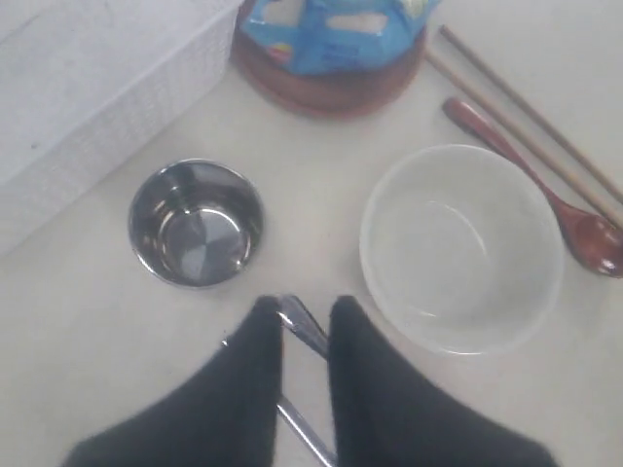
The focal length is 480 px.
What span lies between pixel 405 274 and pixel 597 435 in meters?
0.169

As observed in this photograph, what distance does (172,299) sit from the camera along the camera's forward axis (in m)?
0.311

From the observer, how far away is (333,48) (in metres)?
0.312

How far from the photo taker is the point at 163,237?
30.8 cm

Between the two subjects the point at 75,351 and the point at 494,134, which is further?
the point at 494,134

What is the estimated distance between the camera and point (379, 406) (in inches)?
2.70

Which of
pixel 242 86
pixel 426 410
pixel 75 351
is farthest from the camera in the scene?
pixel 242 86

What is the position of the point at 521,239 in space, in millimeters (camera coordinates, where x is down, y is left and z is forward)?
(18, -140, 318)

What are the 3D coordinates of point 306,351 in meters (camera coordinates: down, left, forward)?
(0.091, 0.002, 0.314)

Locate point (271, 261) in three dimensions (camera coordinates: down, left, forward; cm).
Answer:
(3.3, 2.6, 32.5)

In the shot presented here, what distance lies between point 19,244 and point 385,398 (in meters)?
0.305

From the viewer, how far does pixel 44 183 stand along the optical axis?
0.256 metres

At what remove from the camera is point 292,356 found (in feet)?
1.026

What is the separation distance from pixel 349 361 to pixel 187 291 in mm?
245

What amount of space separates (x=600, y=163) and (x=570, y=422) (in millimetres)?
193

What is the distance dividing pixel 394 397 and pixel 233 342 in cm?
3.2

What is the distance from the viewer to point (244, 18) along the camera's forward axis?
0.293 meters

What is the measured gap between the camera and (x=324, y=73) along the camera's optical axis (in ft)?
1.102

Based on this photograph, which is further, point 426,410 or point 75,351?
point 75,351

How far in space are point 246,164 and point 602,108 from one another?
0.943 feet

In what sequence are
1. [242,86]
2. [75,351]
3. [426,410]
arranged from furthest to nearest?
[242,86] > [75,351] > [426,410]

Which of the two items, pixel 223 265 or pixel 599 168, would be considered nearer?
pixel 223 265

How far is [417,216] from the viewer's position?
13.37 inches
